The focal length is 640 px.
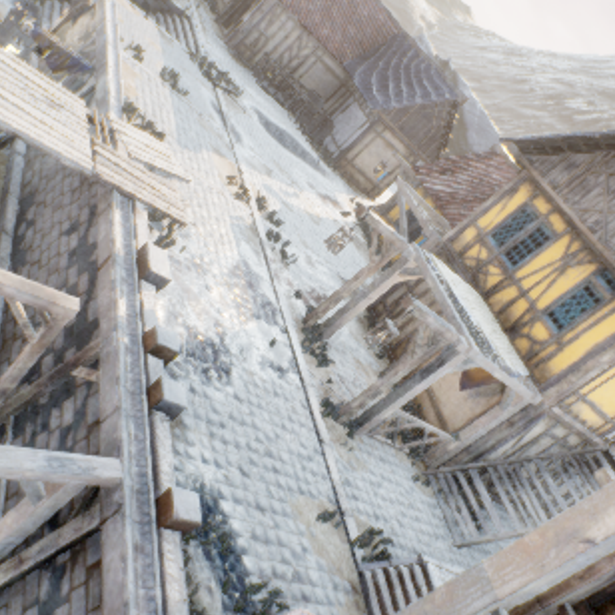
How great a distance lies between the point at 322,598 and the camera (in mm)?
8991

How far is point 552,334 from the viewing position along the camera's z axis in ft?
46.5

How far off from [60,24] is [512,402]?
1779cm

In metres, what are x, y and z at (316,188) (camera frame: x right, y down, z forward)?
(0.39, -4.40, 23.32)

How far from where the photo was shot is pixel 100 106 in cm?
1444

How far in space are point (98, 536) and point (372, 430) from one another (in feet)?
21.7

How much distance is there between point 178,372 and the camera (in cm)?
988

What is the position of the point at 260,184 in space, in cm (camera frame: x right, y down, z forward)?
(-132, -363, 1871)

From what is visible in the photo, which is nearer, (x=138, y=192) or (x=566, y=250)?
(x=138, y=192)

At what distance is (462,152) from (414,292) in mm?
28969

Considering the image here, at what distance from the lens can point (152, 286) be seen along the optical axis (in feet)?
34.6

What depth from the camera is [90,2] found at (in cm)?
1922

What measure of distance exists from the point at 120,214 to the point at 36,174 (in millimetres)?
4626

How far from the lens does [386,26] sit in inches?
1212

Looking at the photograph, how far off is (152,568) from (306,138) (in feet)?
74.7

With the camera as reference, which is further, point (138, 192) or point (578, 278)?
point (578, 278)

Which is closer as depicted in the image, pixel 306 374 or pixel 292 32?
pixel 306 374

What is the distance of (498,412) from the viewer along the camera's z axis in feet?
45.7

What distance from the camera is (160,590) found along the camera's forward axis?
7.02m

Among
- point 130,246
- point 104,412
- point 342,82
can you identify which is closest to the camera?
point 104,412

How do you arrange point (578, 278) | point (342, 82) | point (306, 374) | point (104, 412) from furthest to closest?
point (342, 82) > point (578, 278) > point (306, 374) > point (104, 412)

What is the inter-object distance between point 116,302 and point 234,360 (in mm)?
2443

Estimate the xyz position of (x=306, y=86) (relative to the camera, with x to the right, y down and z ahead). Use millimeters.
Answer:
(25, -10306, 29464)
